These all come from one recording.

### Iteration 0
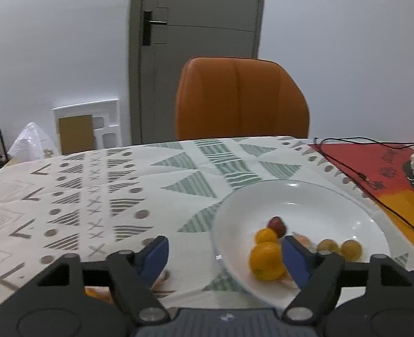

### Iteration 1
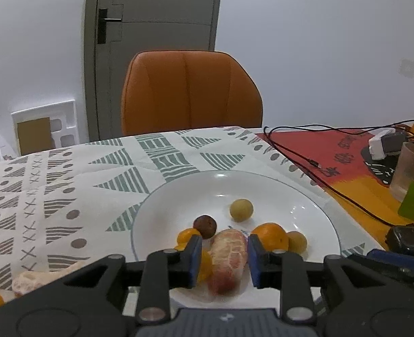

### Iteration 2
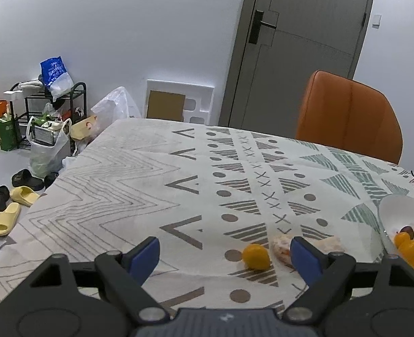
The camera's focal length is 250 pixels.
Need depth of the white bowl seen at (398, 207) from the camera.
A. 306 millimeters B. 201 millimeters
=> A. 306 millimeters
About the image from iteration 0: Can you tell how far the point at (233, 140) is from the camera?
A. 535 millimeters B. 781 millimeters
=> A. 535 millimeters
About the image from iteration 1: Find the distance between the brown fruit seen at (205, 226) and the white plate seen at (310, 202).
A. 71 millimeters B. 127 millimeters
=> B. 127 millimeters
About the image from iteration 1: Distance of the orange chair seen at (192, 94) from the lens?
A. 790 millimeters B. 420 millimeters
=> A. 790 millimeters
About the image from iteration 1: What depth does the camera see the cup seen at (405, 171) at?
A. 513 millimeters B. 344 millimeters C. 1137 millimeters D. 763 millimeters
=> B. 344 millimeters
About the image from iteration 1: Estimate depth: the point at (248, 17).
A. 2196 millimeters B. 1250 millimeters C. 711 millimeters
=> B. 1250 millimeters
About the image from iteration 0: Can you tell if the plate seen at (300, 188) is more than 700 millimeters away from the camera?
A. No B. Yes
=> A. No
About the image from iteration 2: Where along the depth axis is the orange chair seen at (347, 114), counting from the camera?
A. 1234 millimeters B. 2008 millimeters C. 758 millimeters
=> C. 758 millimeters
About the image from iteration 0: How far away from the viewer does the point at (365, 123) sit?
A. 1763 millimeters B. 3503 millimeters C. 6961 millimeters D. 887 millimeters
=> D. 887 millimeters
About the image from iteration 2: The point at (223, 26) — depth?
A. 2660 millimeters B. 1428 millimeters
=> B. 1428 millimeters
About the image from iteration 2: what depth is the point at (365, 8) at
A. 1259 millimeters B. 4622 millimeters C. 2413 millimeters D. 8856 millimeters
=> A. 1259 millimeters
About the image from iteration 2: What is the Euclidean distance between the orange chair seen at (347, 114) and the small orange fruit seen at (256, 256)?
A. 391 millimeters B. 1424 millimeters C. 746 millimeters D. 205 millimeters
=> C. 746 millimeters
